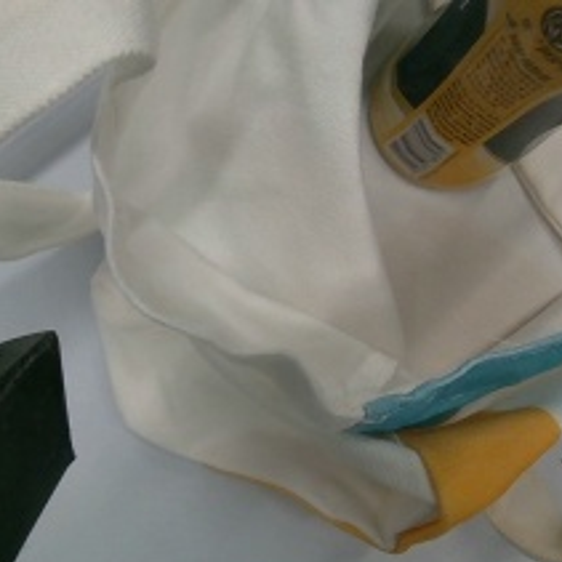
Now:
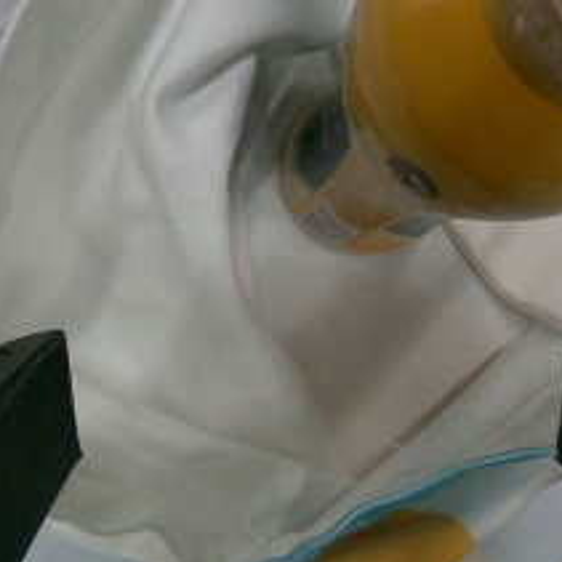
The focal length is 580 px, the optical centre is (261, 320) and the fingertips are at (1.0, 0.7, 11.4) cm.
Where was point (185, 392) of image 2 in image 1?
[290, 277]
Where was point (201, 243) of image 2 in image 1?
[334, 115]
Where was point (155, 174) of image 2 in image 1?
[295, 48]
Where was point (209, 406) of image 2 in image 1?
[313, 292]
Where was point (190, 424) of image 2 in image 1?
[293, 307]
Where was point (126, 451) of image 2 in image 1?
[233, 325]
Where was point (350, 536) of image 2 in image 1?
[437, 420]
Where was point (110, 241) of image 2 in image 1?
[232, 124]
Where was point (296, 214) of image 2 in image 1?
[383, 143]
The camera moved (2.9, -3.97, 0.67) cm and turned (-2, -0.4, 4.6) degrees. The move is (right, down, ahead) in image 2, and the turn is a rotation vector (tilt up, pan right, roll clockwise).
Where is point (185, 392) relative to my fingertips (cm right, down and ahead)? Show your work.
In image 1: (290, 277)
Lens distortion: small
With the camera's turn undone = (290, 277) rotated by (2, 0.4, -4.6) degrees = (290, 254)
Shift in y = 254 − 392 = -138 px
Pixels from centre = 254 − 320 = -66 px
Depth = (focal length × move down − pixels from centre × move ahead) / shift = (580 × (-3.97) − (-66) × 0.67) / (-138) = (-2302.6 − (-44.22)) / (-138) = -2258.38 / (-138) = 16.4 cm
Right of the camera = (x − centre x) × depth / focal length = (185 − 261) × 16.4 / 580 = -2.1 cm
Down from the camera = (y − centre y) × depth / focal length = (392 − 320) × 16.4 / 580 = 2.0 cm
Offset = (right, down, depth) − fingertips = (-2.1, 2.0, 16.4) − (1.0, 0.7, 11.4) = (-3.1, 1.3, 5.0) cm
Between the fingers? no
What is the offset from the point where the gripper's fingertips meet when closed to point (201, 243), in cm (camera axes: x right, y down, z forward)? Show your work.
In image 1: (334, 115)
Lens distortion: small
With the camera's turn undone = (334, 115) rotated by (2, 0.4, -4.6) degrees = (321, 86)
Shift in y = 86 − 243 = -157 px
Pixels from centre = 86 − 320 = -234 px
Depth = (focal length × move down − pixels from centre × move ahead) / shift = (580 × (-3.97) − (-234) × 0.67) / (-157) = (-2302.6 − (-156.78)) / (-157) = -2145.82 / (-157) = 13.7 cm
Right of the camera = (x − centre x) × depth / focal length = (201 − 261) × 13.7 / 580 = -1.4 cm
Down from the camera = (y − centre y) × depth / focal length = (243 − 320) × 13.7 / 580 = -1.8 cm
Offset = (right, down, depth) − fingertips = (-1.4, -1.8, 13.7) − (1.0, 0.7, 11.4) = (-2.4, -2.5, 2.3) cm
Between the fingers? no
